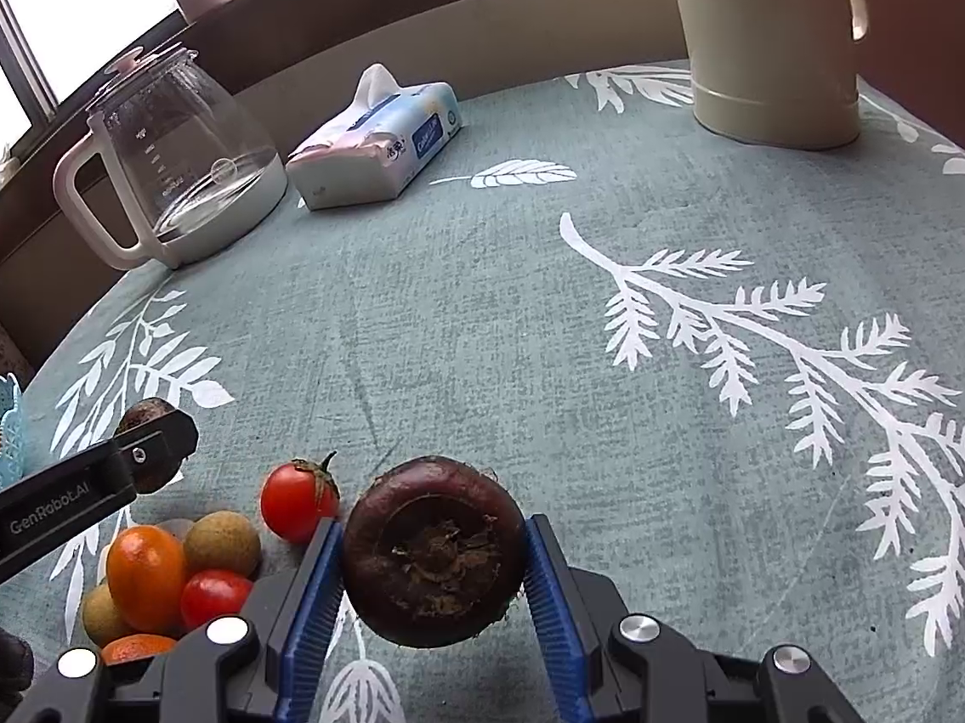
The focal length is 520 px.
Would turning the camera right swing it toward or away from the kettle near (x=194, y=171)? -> away from
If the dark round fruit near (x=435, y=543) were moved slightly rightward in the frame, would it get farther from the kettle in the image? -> yes
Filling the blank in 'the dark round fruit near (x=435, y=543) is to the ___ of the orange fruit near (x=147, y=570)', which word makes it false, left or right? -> left
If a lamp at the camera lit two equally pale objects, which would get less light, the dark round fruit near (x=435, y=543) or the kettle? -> the kettle
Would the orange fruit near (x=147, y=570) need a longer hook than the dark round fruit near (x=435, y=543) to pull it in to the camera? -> yes
